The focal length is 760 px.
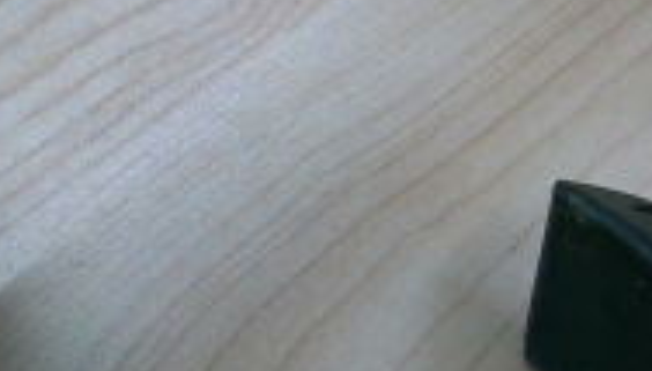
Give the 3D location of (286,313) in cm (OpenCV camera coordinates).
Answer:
(-0.6, 1.8, 10.3)

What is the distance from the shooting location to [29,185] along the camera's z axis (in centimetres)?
10.6

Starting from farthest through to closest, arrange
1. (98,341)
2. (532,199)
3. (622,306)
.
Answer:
(532,199) > (98,341) > (622,306)

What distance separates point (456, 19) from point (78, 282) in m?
0.076

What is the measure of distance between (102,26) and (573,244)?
81 millimetres

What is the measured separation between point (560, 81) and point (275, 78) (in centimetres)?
4.6

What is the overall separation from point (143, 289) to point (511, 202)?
5.5 cm

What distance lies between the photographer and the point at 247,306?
102 mm

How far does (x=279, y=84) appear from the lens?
0.121 meters

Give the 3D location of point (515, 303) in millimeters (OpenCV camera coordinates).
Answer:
(25, 17, 109)

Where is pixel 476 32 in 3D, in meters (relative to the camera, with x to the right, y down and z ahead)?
(0.024, -0.025, 0.132)

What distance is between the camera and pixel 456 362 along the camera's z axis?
103 mm

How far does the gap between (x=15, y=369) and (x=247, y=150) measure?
1.83 inches

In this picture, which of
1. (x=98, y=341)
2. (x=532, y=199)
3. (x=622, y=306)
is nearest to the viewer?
(x=622, y=306)

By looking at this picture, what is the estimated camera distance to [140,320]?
3.87 inches

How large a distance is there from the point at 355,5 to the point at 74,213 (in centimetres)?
5.9

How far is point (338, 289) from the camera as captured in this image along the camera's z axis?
4.16 inches

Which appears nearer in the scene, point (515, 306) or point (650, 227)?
point (650, 227)

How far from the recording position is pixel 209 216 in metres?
0.108

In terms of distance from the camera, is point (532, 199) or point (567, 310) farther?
point (532, 199)

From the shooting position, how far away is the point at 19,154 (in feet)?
0.354

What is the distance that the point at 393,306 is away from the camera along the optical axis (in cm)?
10.6
